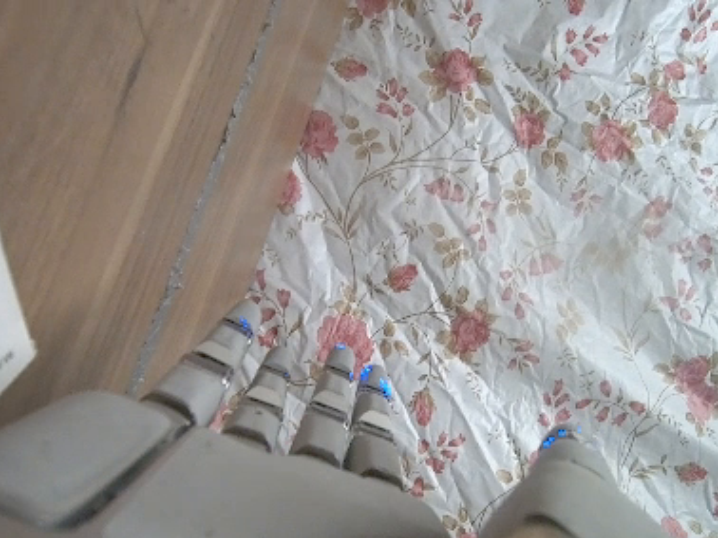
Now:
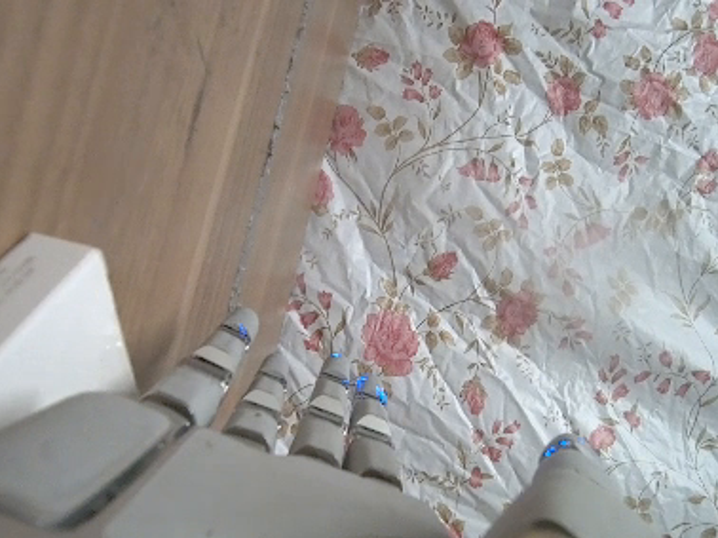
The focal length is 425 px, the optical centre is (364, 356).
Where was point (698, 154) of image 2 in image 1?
[647, 200]
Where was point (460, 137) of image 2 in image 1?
[429, 156]
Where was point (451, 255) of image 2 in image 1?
[411, 268]
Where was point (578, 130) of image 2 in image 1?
[540, 163]
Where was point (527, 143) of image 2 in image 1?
[491, 170]
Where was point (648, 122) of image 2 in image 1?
[604, 164]
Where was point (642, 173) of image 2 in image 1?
[596, 212]
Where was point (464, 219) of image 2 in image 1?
[426, 235]
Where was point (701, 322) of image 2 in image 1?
[641, 356]
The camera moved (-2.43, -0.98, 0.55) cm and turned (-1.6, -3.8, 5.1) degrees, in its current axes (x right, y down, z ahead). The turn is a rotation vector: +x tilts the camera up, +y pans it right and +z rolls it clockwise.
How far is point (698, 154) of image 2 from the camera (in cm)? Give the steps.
Same point in image 1: (647, 200)
Lens distortion: small, but non-square pixels can throw off triangulation
Depth ≈ 57.1 cm
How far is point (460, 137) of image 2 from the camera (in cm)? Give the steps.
Same point in image 1: (429, 156)
Lens distortion: small, but non-square pixels can throw off triangulation
Depth ≈ 55.6 cm
